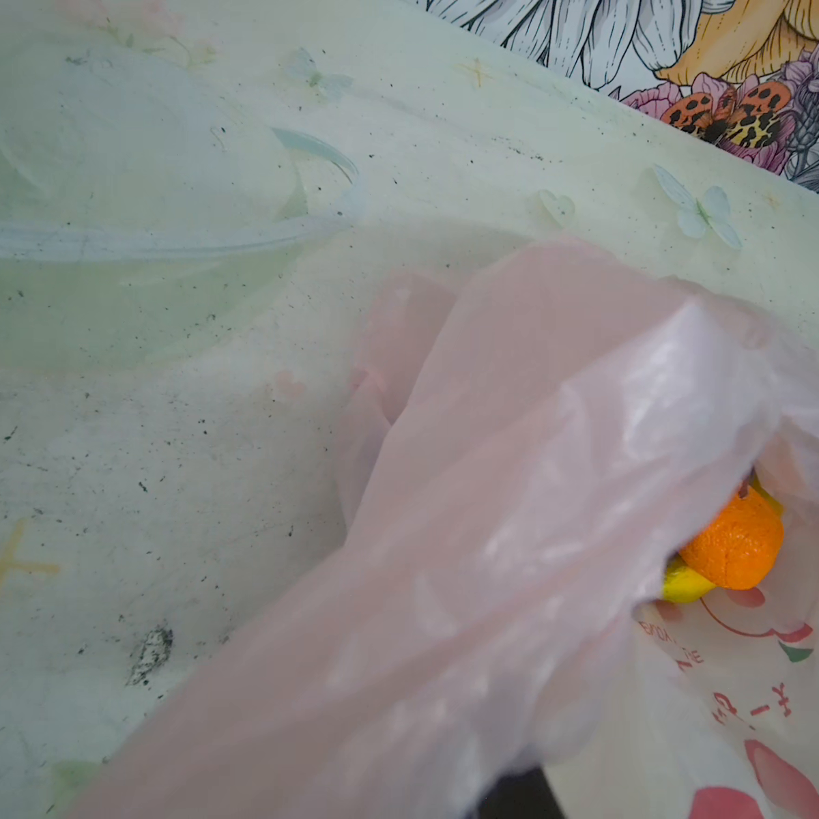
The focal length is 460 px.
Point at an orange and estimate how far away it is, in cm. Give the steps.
Position in the image: (731, 553)
Opposite edges: (707, 579), (775, 510)
Span in pixels = √((775 − 707)² + (579 − 510)²) = 97 px
Physical span ≈ 4.7 cm
Depth = focal length × physical span ÷ span in pixels = 460 × 4.7 ÷ 97 = 22.3 cm
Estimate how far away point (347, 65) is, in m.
0.336
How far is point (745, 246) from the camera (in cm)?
47.7
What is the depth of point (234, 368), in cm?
22.5
